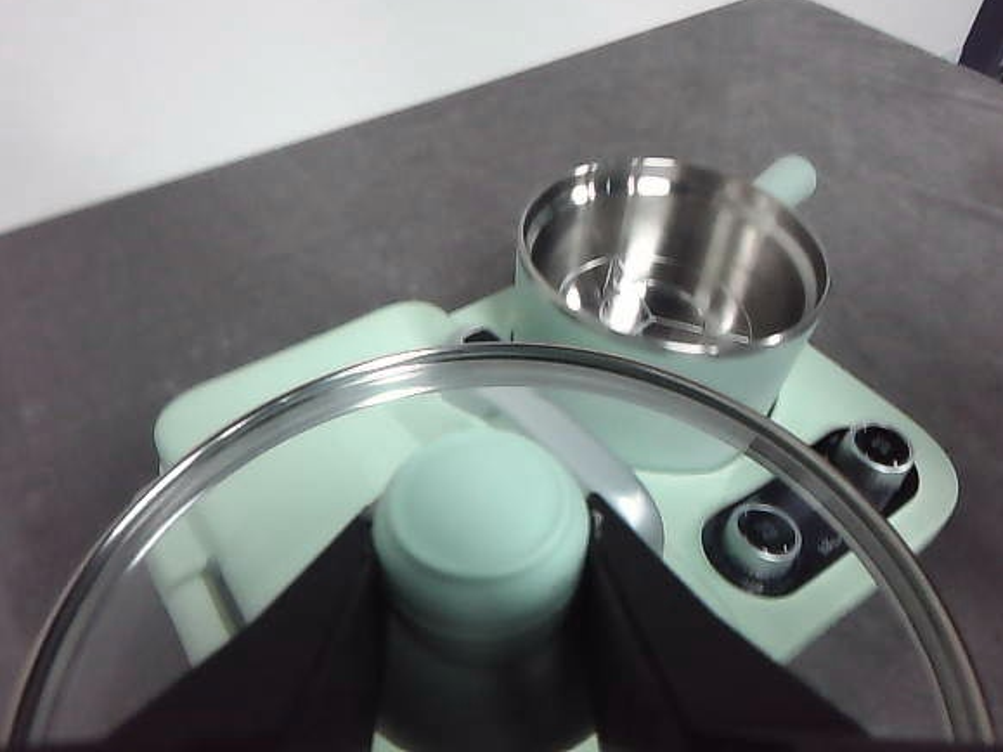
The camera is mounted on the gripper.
1. Copying the photo's arrangement of the mint-green knob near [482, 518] and the lid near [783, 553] onto a shelf, which side would the lid occupy, left or right?
Right.
2. Would a gripper moving from the lid to the mint-green knob need to go rightward in the frame?
No.
3. If a sensor reports each object's distance from the lens in meters, which reading would be higher, the lid or the mint-green knob?
The lid.
4. Suppose we store range-from-camera for the lid and the mint-green knob. Which gets the maximum of the two ranges, the mint-green knob or the lid?
The lid.
